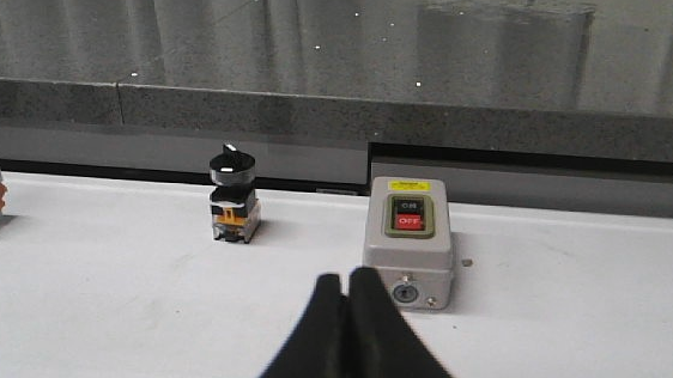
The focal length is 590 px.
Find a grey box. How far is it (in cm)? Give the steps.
Position in the image: (406, 242)
Opposite edges: (364, 240), (454, 247)
Size in the image = sqrt((454 - 364)**2 + (247 - 240)**2) = 90 px
Real size ~ 5.8 cm
Depth = focal length * real size / size in the image = 590 * 5.8 / 90 = 38.0 cm
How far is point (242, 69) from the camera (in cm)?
57.3
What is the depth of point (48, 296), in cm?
40.6
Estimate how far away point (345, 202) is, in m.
0.532
